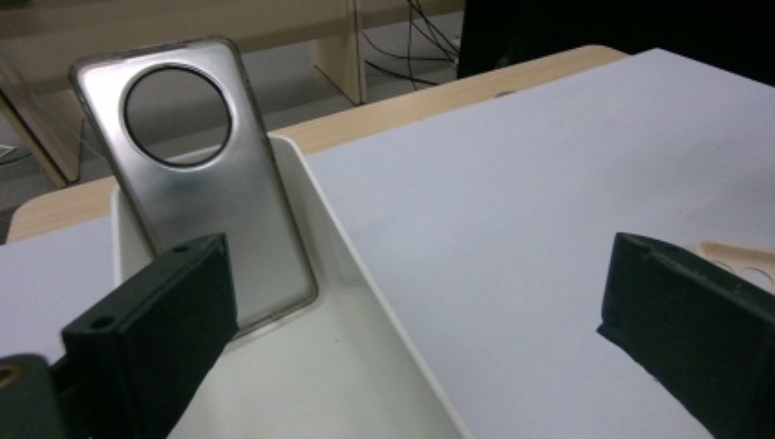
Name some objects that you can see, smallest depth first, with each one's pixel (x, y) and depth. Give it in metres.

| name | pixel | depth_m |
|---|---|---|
| white plastic box | [342, 364] | 0.229 |
| beige plastic part | [755, 266] | 0.278 |

